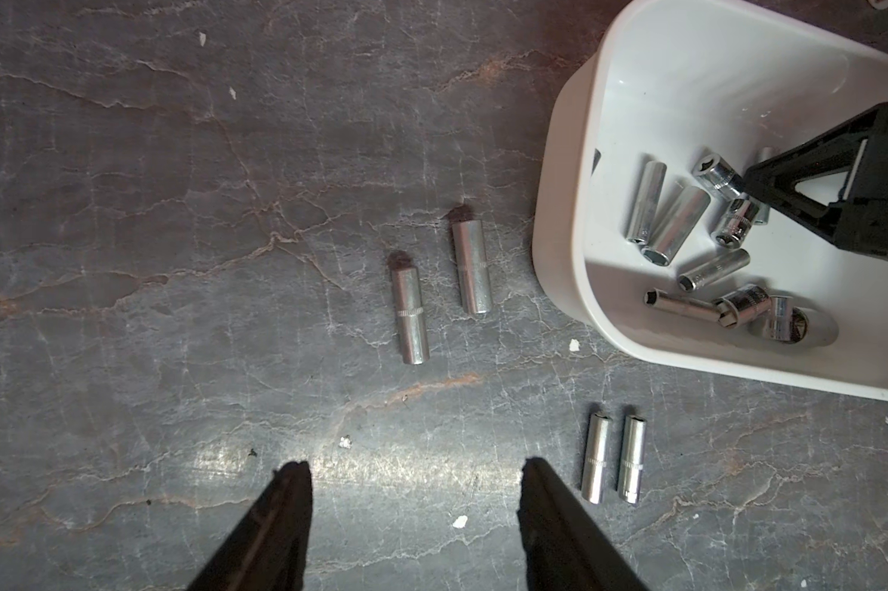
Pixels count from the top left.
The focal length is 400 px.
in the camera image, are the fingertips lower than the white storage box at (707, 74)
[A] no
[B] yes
[B] yes
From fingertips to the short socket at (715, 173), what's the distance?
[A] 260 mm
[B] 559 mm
[A] 260 mm
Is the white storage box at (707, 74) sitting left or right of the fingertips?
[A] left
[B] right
[B] right
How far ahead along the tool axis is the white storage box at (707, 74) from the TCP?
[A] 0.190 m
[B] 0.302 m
[A] 0.190 m
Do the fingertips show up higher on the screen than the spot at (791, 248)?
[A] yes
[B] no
[B] no
